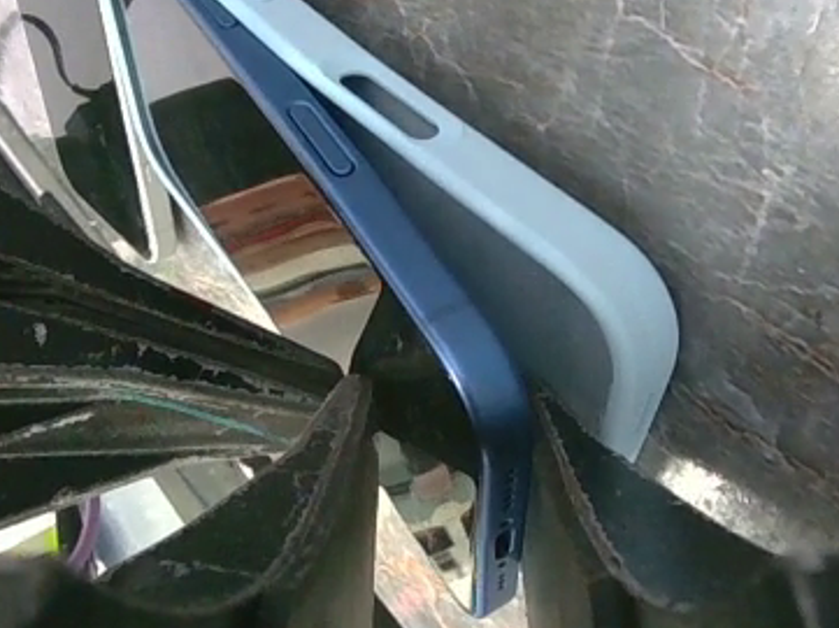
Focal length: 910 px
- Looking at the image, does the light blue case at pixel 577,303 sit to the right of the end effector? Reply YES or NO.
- YES.
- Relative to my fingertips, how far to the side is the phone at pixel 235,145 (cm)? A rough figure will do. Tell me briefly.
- It's 4 cm left.
